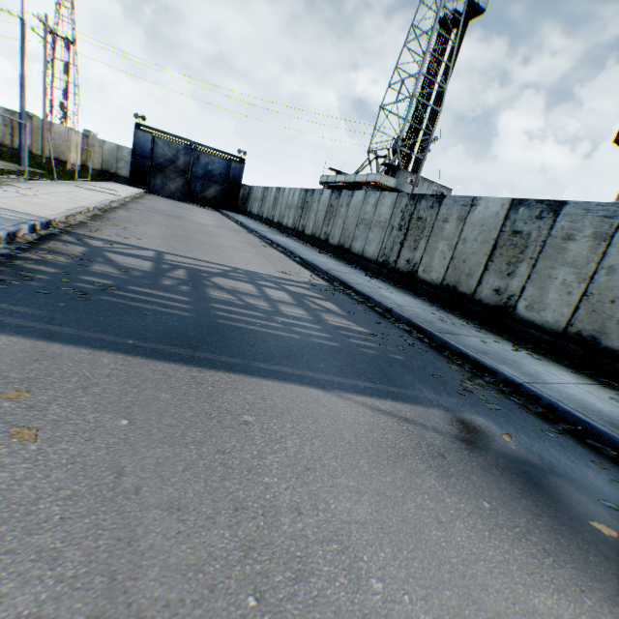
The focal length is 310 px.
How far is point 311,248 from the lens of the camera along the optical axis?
1811 cm

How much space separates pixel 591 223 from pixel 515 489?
6.81 metres

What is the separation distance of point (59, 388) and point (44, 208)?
328 inches

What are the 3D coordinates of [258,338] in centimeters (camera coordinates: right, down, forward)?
(-71, 40, 430)

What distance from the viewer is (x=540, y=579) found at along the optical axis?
1.92 meters

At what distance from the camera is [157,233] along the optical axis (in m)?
10.2

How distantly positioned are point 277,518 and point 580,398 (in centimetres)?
530

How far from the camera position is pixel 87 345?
3043mm

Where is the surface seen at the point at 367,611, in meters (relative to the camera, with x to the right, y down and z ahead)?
(0.28, 1.48, 1.51)

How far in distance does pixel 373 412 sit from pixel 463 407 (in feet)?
4.74

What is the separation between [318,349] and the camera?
4.46 meters

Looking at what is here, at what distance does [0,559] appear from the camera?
134 centimetres

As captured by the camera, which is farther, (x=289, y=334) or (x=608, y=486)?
(x=289, y=334)

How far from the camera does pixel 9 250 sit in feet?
16.4

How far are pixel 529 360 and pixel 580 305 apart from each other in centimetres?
185

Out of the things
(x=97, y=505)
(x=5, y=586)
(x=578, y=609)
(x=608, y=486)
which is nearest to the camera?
(x=5, y=586)

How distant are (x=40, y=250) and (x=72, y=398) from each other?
4.57 metres

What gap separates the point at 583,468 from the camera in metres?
3.28

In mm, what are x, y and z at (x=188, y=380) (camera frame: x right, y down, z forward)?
(-1150, 673, 2932)

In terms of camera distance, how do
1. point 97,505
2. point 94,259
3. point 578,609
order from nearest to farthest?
point 97,505 → point 578,609 → point 94,259

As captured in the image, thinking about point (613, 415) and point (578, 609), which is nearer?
point (578, 609)

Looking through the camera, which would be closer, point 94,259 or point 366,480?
point 366,480

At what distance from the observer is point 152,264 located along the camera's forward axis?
647 cm
